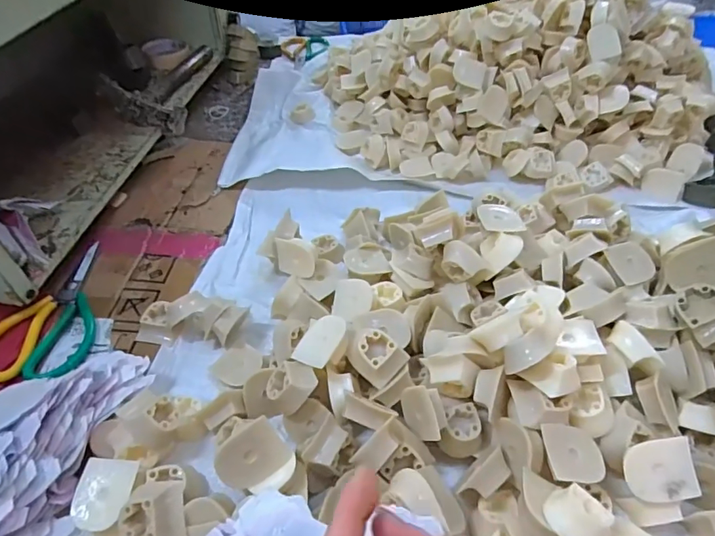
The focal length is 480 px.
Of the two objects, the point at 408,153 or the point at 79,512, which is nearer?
the point at 79,512

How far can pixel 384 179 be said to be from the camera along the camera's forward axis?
676 mm

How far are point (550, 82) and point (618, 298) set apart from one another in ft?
1.281

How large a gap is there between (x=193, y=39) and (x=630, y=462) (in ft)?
3.024

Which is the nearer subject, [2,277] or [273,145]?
[2,277]

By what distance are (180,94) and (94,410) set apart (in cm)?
55.1

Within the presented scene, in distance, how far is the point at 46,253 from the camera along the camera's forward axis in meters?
0.530

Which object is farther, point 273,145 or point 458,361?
point 273,145

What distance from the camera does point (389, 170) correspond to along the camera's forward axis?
709 millimetres

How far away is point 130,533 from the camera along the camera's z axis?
1.110 feet

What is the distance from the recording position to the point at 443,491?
35.7cm

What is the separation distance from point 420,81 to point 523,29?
6.07 inches

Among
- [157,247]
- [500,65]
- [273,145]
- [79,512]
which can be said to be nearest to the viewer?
[79,512]

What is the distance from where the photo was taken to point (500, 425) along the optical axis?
38.1cm

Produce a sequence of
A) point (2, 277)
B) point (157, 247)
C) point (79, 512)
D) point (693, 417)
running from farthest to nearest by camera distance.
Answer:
1. point (157, 247)
2. point (2, 277)
3. point (693, 417)
4. point (79, 512)

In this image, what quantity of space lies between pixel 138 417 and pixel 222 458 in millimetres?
90

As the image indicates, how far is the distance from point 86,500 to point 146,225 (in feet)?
1.193

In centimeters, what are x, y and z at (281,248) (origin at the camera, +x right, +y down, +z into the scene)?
(-8.0, -2.1, 50.5)

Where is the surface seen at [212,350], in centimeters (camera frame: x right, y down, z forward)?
(-15.2, 8.6, 50.0)

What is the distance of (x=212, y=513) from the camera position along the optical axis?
345 mm

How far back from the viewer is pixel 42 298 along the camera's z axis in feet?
1.728

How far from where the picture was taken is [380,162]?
705 mm

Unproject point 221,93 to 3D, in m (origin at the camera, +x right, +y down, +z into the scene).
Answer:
(-0.259, -0.333, 0.910)
